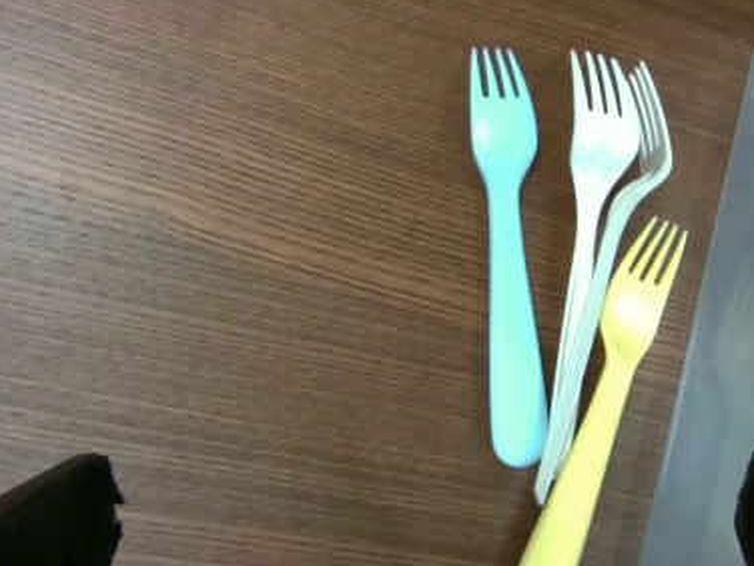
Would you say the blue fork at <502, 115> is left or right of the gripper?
Right for the blue fork at <502, 115>.
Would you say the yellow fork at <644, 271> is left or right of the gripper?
Right for the yellow fork at <644, 271>.
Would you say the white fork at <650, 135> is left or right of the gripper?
Right for the white fork at <650, 135>.
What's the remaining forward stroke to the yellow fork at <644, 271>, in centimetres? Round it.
It's 16 cm.
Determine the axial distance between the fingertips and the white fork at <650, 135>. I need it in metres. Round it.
0.18 m ahead.
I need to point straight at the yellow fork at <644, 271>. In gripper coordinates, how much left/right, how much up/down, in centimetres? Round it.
Move the gripper 9 cm to the right and 5 cm down.
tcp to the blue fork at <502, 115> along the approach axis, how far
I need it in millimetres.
170 mm or so.
